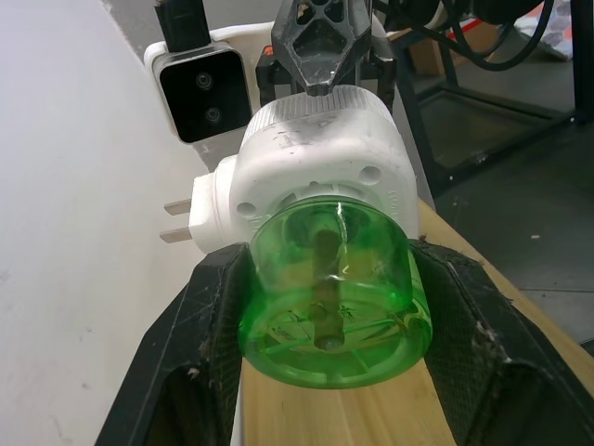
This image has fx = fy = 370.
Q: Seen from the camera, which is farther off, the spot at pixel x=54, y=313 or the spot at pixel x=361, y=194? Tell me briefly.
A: The spot at pixel x=54, y=313 is farther.
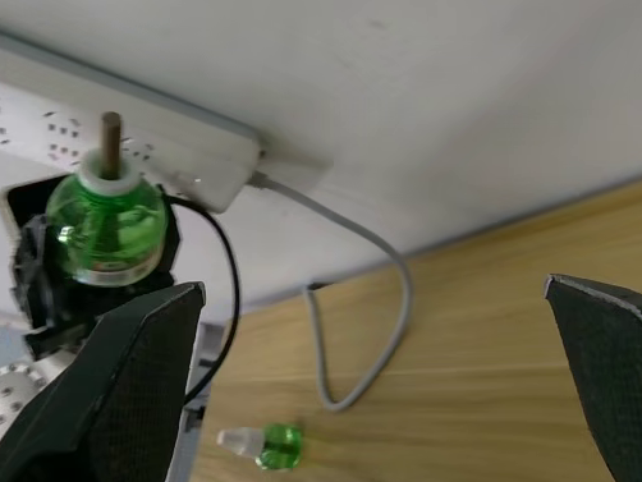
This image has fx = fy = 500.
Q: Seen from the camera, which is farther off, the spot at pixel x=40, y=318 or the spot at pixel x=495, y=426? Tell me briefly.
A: The spot at pixel x=495, y=426 is farther.
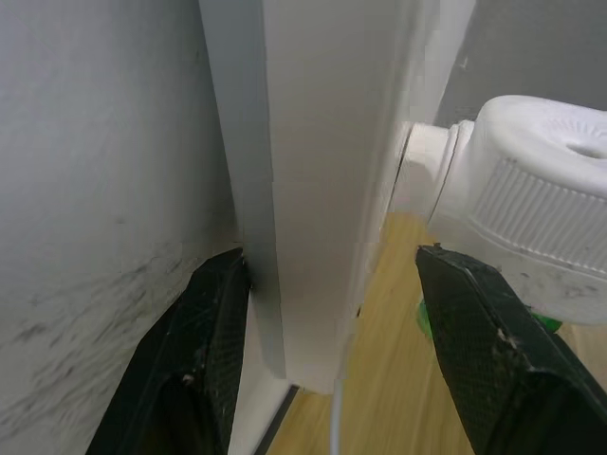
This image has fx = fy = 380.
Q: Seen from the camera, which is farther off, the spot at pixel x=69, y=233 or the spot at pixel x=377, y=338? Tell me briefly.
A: The spot at pixel x=377, y=338 is farther.
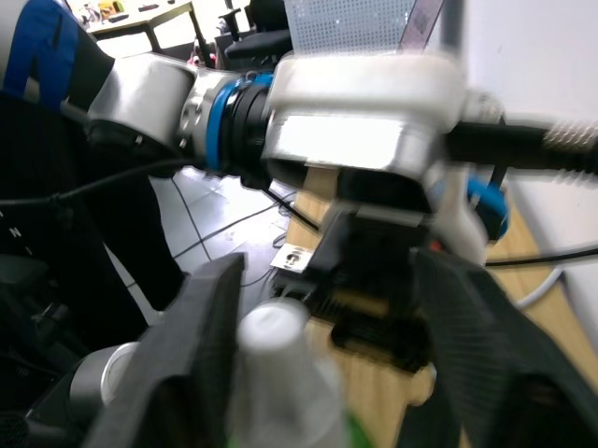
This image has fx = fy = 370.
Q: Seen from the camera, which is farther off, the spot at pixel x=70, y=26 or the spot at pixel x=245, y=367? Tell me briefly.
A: The spot at pixel x=70, y=26 is farther.
